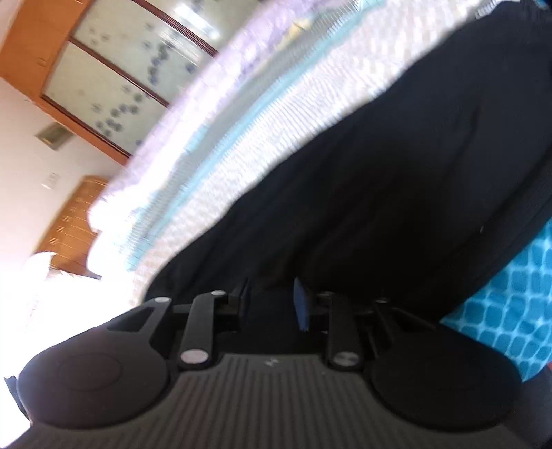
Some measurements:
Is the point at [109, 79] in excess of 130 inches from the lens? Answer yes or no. no
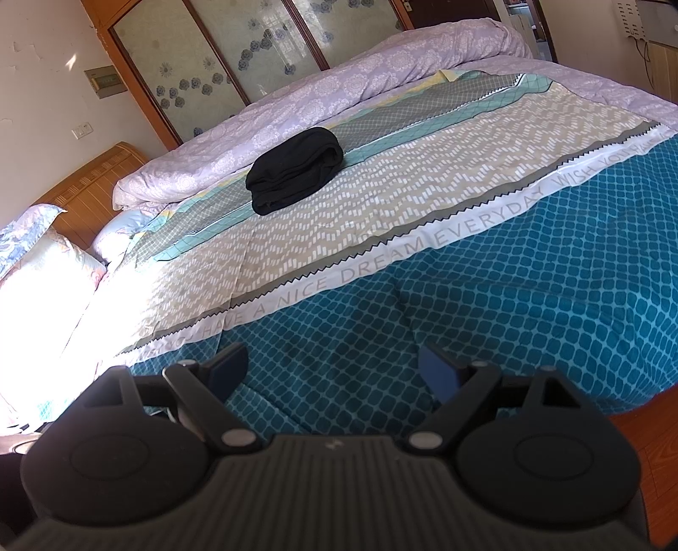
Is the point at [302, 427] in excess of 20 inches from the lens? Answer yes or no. no
